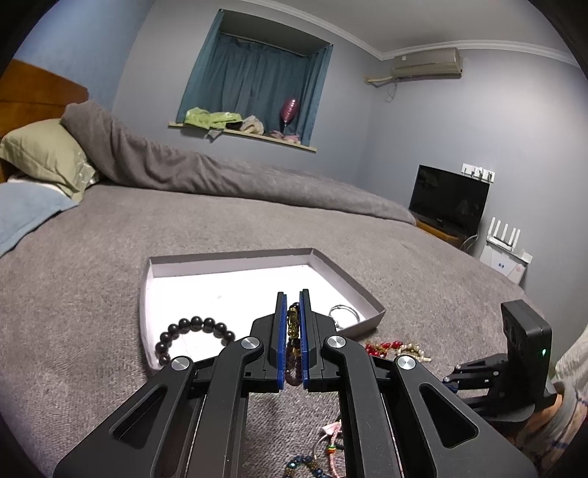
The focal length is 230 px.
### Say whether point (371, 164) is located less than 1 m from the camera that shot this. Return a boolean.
False

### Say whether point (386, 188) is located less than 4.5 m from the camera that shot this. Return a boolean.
True

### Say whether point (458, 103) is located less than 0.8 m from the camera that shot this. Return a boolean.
False

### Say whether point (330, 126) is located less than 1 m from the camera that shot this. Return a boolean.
False

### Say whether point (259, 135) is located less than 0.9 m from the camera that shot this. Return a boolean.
False

